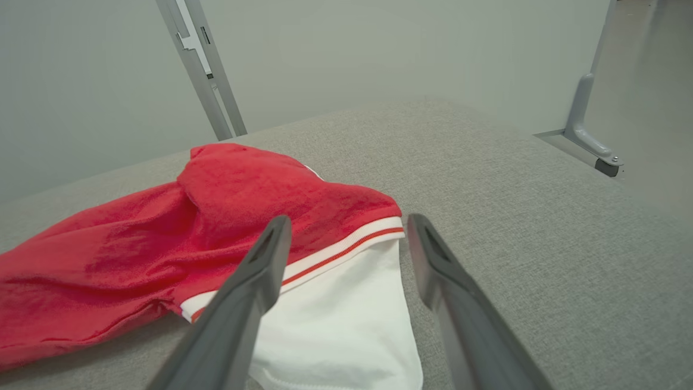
- Can you tell if the surface at (337, 175) is closer to the camera than the metal frame post located at (196, 66)? Reply YES or NO.
- YES
- depth from camera for the surface at (546, 73)
- 80.4 centimeters
- Depth estimate for the surface at (316, 241), please.
- 21.2 centimeters
- Give me the depth of the surface at (136, 388).
- 17.1 centimeters
